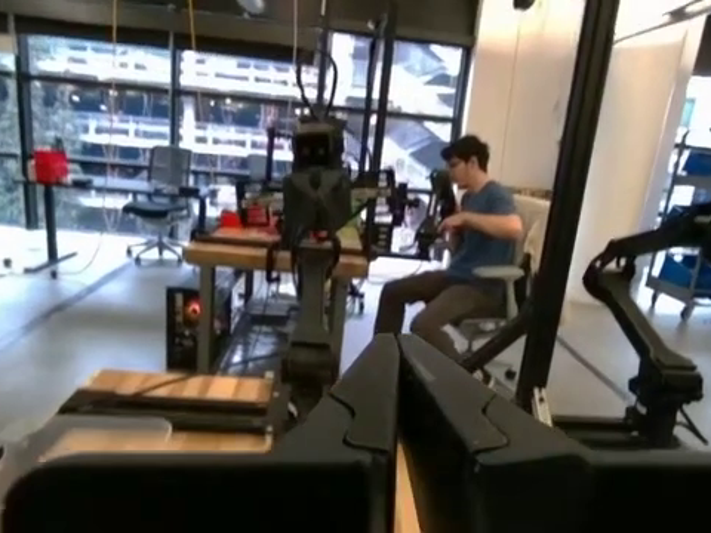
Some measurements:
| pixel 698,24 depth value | 3.774 m. |
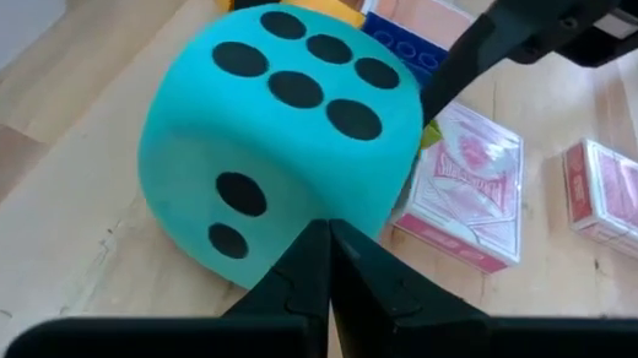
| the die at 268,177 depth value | 0.108 m. |
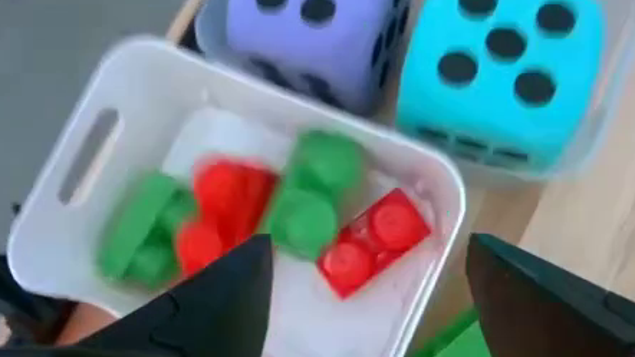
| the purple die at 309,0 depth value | 0.219 m. |
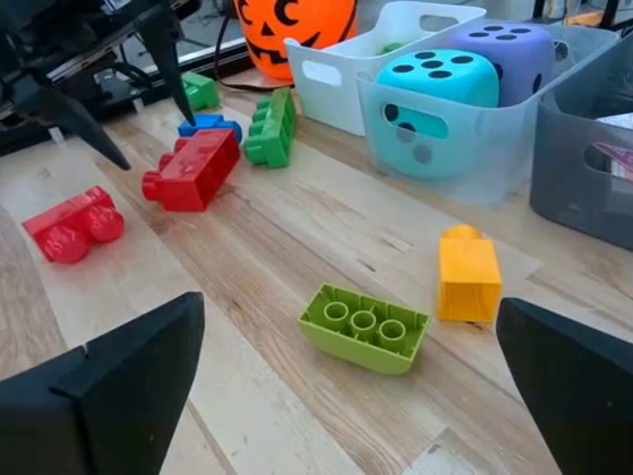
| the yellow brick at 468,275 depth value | 0.232 m. |
